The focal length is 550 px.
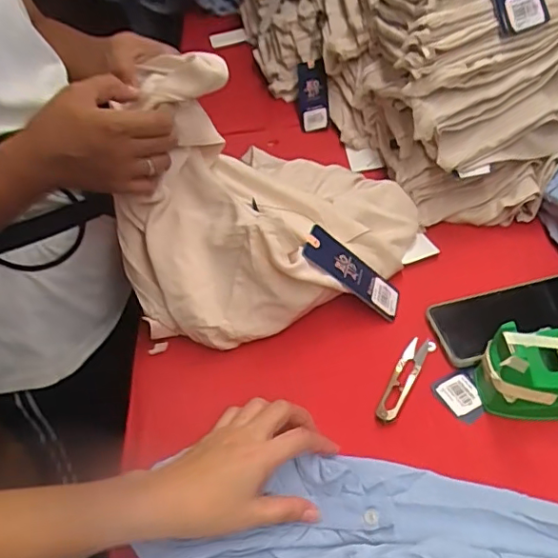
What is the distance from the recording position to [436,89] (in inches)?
22.66

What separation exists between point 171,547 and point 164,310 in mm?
215

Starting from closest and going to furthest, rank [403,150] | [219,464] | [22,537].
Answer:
[22,537], [219,464], [403,150]

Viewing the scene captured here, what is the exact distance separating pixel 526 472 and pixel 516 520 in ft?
0.260

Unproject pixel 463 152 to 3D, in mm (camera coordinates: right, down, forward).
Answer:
(199, -135, 584)

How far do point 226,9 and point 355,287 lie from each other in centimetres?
84.8

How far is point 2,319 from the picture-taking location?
58.4 cm

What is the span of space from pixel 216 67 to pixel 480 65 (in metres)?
0.278

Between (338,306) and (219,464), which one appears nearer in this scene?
(219,464)

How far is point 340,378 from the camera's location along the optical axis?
532 mm

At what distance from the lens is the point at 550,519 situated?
0.371 m

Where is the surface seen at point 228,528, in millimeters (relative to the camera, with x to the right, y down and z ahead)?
(-35, 176, 385)

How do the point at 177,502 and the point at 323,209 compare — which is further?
the point at 323,209

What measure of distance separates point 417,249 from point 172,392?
11.90 inches

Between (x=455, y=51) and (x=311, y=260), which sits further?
(x=455, y=51)

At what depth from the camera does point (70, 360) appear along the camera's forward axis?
62.8 centimetres

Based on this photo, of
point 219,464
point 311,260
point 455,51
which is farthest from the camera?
point 455,51

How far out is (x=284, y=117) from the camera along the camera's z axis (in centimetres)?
83.9

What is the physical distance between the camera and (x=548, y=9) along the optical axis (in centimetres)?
55.6

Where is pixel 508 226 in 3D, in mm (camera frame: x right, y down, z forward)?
(268, -61, 627)

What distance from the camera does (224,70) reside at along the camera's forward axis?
19.48 inches

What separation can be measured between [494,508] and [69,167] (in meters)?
0.415

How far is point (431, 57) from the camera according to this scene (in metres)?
0.566
